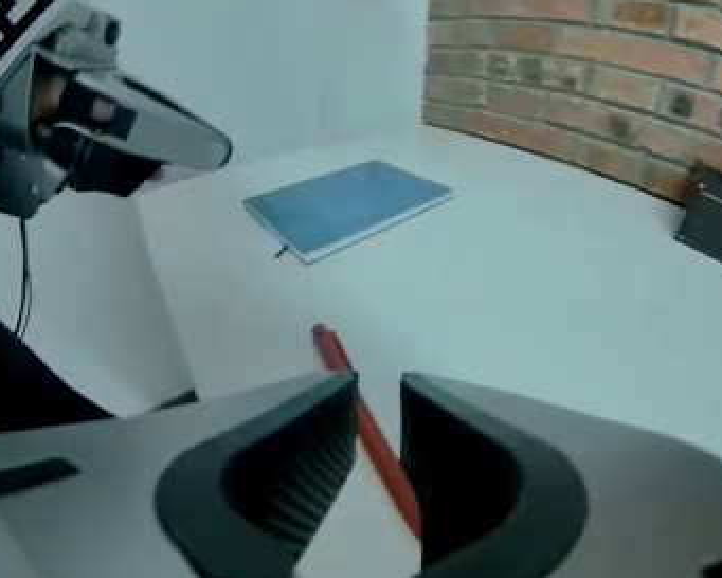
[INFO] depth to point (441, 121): 63.6 cm
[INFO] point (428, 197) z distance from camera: 35.4 cm
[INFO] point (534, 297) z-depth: 24.0 cm
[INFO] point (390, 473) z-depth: 15.4 cm
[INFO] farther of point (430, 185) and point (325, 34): point (325, 34)
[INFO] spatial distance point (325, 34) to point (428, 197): 40.4 cm
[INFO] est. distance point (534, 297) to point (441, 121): 55.2 cm
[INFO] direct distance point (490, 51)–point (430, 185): 35.7 cm
